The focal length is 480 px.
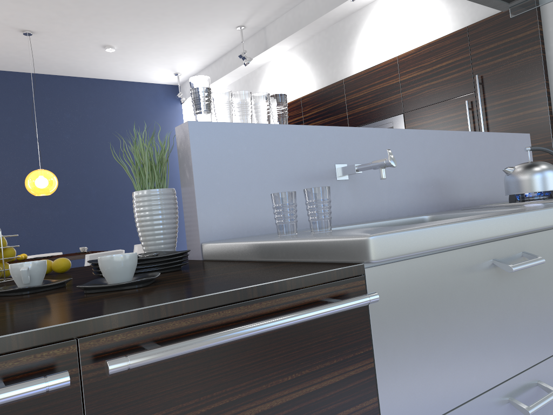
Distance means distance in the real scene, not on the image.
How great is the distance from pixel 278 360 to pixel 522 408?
746 mm

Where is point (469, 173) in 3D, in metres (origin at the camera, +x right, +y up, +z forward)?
(0.98, 0.17, 2.42)

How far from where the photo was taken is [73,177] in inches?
291

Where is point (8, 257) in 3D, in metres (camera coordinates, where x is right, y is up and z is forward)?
(-0.83, -0.15, 1.48)

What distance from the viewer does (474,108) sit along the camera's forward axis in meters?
4.31

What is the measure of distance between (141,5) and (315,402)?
547 centimetres

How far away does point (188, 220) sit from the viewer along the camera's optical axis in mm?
1574

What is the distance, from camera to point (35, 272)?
3.54 feet

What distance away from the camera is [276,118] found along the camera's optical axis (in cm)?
178

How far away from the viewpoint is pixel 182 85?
333 inches

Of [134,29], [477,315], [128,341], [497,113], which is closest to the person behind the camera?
[128,341]

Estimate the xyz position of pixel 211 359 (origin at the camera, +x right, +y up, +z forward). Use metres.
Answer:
(-0.10, -0.23, 0.74)

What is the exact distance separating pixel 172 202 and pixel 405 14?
13.7 feet

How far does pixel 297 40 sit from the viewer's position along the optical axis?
6156mm

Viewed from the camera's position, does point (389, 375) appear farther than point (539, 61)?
No

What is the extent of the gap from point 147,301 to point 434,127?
439cm

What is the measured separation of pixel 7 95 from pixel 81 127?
1.07 meters

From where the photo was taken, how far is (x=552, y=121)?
3820mm

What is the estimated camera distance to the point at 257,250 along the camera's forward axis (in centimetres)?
125

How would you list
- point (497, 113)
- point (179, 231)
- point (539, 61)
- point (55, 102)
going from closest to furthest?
point (539, 61) → point (497, 113) → point (55, 102) → point (179, 231)

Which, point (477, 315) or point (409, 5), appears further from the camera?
point (409, 5)

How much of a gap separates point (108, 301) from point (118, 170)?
292 inches

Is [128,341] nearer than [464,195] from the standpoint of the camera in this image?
Yes
